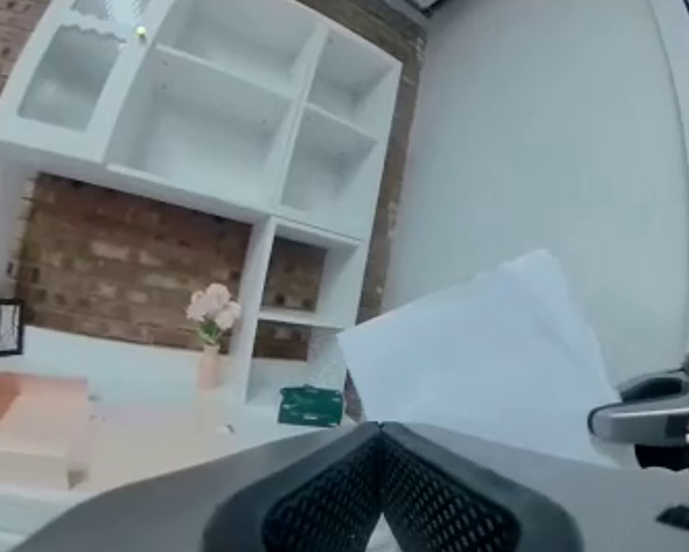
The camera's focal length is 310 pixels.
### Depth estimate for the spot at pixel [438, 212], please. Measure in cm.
Around 115.1 cm.

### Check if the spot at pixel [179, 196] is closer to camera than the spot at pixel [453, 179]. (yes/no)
Yes.

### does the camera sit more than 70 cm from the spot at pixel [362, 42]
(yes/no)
Yes.

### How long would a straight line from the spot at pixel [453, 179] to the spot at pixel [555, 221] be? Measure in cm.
Around 45.6 cm.

